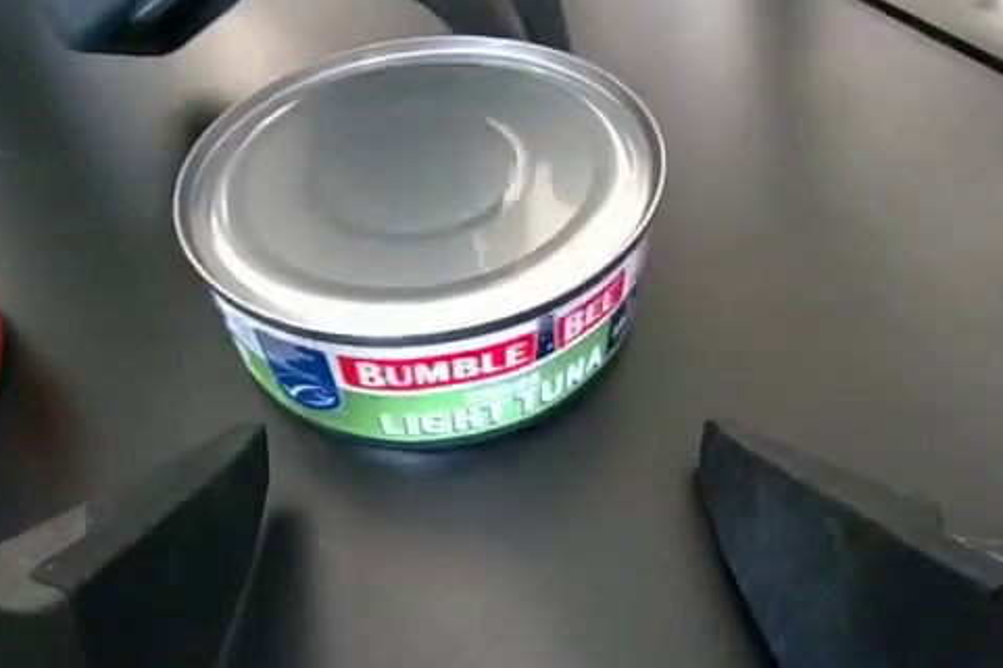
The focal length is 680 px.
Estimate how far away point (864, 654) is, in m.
0.071
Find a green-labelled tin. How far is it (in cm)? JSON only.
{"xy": [424, 243], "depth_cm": 10.4}
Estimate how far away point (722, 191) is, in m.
0.156
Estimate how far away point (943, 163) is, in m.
0.155
